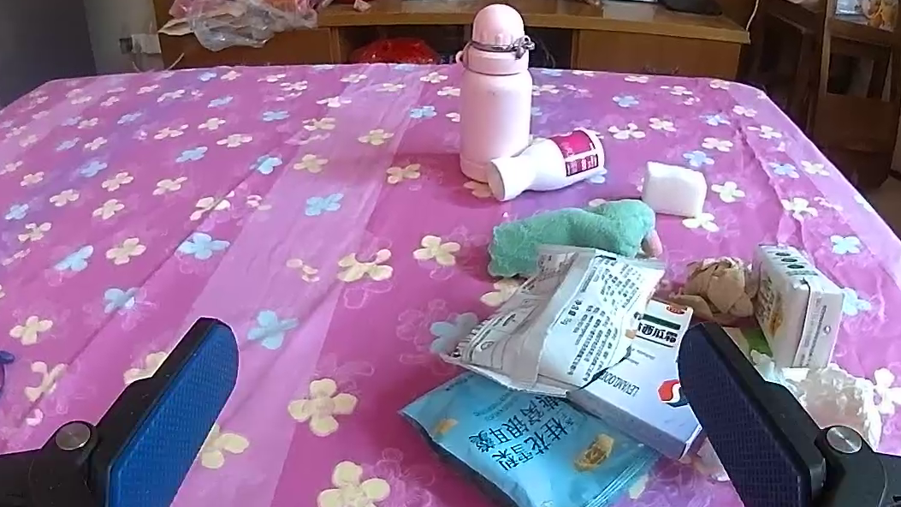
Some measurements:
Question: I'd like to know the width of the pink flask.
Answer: The real-world width of the pink flask is close to 6.5 cm.

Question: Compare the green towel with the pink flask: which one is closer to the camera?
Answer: From the camera's viewpoint, the closer of the green towel and the pink flask is the green towel.

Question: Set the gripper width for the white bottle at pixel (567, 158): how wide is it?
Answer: The white bottle at pixel (567, 158) is approximately 5.0 cm in width.

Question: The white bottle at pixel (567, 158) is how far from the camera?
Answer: The white bottle at pixel (567, 158) appears at a camera distance of 48.5 cm.

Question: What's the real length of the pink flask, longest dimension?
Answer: The length of the pink flask is about 14.6 cm.

